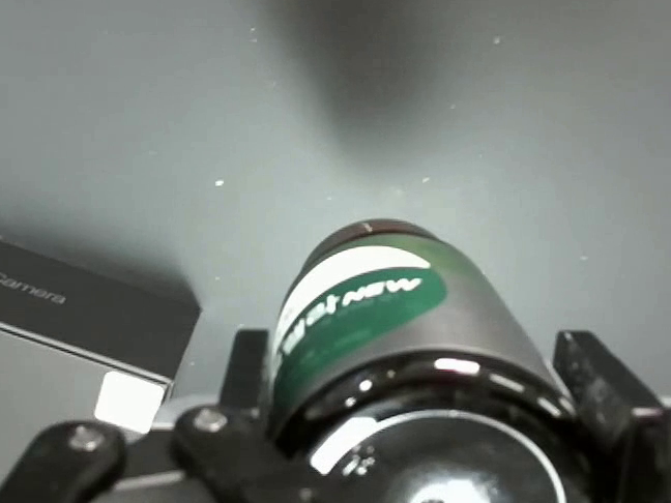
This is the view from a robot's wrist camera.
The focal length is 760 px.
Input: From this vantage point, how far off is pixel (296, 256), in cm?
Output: Approximately 39.1 centimetres.
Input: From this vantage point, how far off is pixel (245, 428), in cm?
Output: Approximately 11.8 centimetres.
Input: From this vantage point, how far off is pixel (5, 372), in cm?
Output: Approximately 33.4 centimetres.
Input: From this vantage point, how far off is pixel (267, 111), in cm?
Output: Approximately 36.4 centimetres.
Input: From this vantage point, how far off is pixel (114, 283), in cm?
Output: Approximately 39.4 centimetres.
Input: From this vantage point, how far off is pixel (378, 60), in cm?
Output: Approximately 35.5 centimetres.
